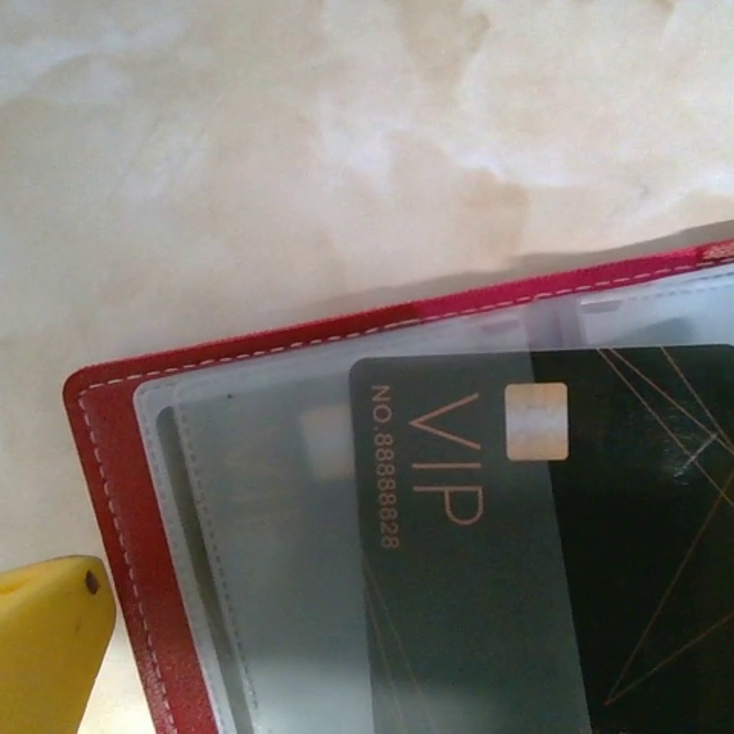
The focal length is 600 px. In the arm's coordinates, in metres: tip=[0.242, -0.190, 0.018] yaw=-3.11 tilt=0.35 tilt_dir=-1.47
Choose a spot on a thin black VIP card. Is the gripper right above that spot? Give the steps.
Thin black VIP card: at (568, 506)
Spot straight below the gripper: (409, 591)
Offset right in the image ≈ 0.023 m
Offset up in the image ≈ 0.017 m
Image right, in the arm's axes = (cos(yaw), sin(yaw)) = (cos(-3.11), sin(-3.11)) = (-1.000, -0.032)
Image up, in the arm's axes = (-sin(yaw), cos(yaw)) = (0.032, -1.000)
Move = offset right · image right + offset up · image up = 0.023 · (-1.000, -0.032) + 0.017 · (0.032, -1.000) = (-0.022, -0.018) m
Goal = tip + move = (0.242, -0.190) + (-0.022, -0.018) = (0.220, -0.208) m
Distance to move = √((-0.022)² + (-0.018)²) = 0.028 m
Lined up (within 0.02 m)? 0.028 ≥ 0.02, so no
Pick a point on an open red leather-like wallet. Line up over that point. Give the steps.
Open red leather-like wallet: at (110, 461)
Spot straight below the gripper: (409, 591)
Offset right in the image ≈ -0.047 m
Offset up in the image ≈ 0.021 m
Image right, in the arm's axes = (cos(yaw), sin(yaw)) = (cos(-3.11), sin(-3.11)) = (-1.000, -0.032)
Image up, in the arm's axes = (-sin(yaw), cos(yaw)) = (0.032, -1.000)
Move = offset right · image right + offset up · image up = -0.047 · (-1.000, -0.032) + 0.021 · (0.032, -1.000) = (0.048, -0.019) m
Goal = tip + move = (0.242, -0.190) + (0.048, -0.019) = (0.290, -0.209) m
Distance to move = √(0.048² + (-0.019)²) = 0.052 m
Lined up before moving (within 0.02 m)? 0.052 ≥ 0.02, so no
